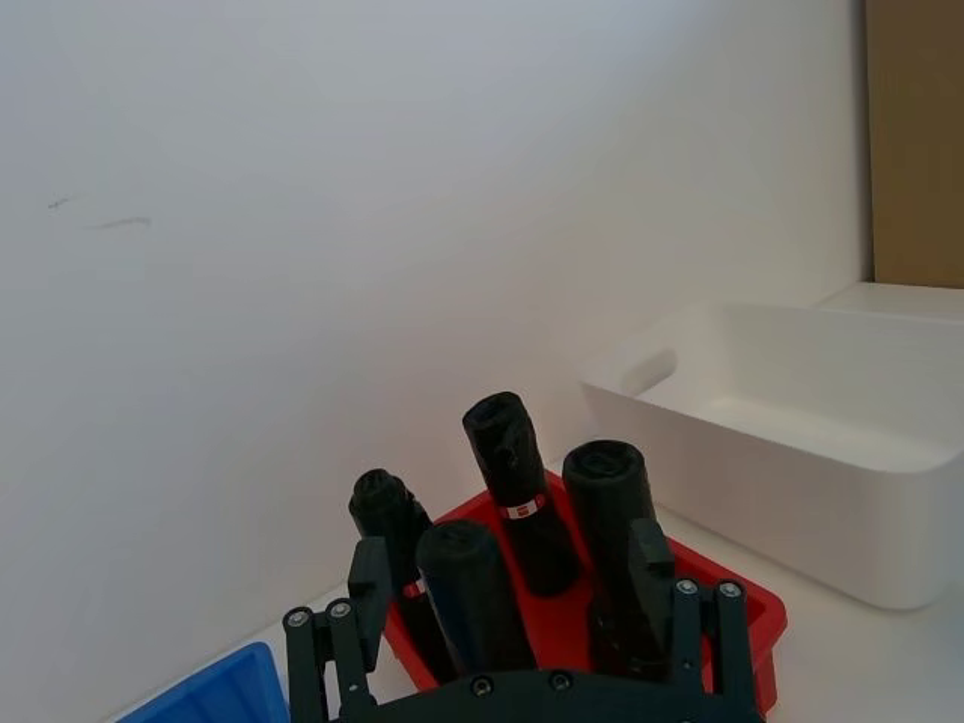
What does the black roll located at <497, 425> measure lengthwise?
I'd put the black roll located at <497, 425> at 0.156 metres.
